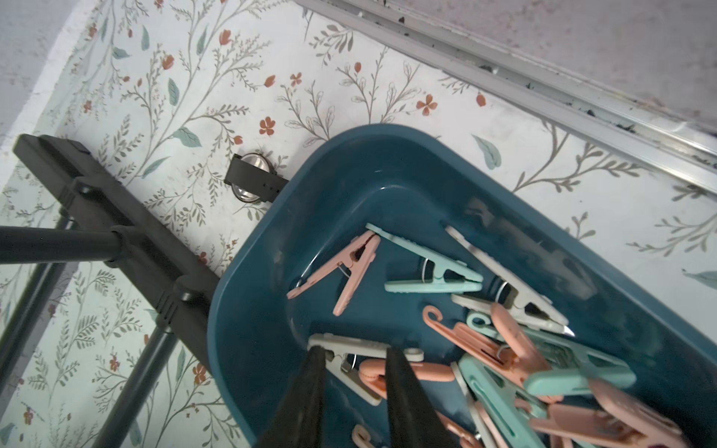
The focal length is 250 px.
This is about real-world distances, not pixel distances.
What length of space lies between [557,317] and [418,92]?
160mm

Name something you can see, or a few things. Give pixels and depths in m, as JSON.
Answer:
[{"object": "wristwatch", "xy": [252, 178], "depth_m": 0.205}, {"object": "dark blue bin", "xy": [248, 329], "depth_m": 0.155}, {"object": "whitish clothespin", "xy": [349, 360], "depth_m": 0.174}]

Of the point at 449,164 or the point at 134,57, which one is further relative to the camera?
the point at 134,57

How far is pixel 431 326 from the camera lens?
0.512ft

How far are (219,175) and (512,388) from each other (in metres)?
0.265

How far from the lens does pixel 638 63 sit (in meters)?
0.161

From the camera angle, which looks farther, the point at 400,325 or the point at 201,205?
the point at 201,205

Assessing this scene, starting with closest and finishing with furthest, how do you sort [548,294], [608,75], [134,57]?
[548,294], [608,75], [134,57]

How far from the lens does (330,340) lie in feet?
0.563

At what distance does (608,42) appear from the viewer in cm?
16.5

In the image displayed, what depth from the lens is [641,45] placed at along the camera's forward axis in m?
0.157

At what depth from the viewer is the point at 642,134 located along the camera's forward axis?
0.147 m

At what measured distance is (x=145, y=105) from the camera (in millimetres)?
269

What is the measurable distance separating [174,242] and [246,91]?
14.5 centimetres

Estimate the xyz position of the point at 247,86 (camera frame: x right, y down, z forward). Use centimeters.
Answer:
(-10.0, -11.5, 23.2)

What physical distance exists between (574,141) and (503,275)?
0.090 metres

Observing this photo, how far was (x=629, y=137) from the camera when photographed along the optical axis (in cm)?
14.8

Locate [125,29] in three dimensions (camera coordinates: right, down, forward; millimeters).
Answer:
(-269, -206, 292)
